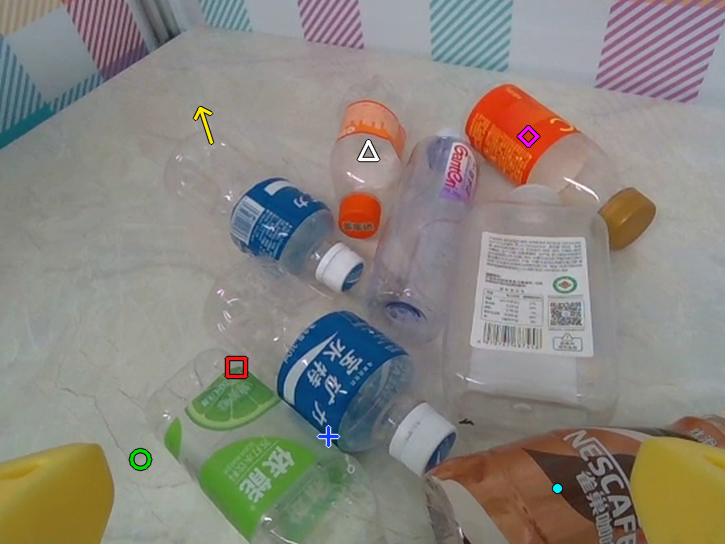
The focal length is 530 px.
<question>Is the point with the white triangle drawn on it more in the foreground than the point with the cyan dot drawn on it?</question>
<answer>Nope</answer>
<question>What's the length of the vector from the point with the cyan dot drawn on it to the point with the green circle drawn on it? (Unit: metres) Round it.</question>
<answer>0.23 m</answer>
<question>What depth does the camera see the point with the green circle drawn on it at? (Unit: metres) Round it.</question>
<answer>0.31 m</answer>
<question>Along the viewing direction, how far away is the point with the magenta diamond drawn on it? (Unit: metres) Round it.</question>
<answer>0.37 m</answer>
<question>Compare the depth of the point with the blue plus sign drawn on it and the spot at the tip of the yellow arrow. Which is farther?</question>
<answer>The spot at the tip of the yellow arrow</answer>
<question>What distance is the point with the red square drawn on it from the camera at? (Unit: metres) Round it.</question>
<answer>0.28 m</answer>
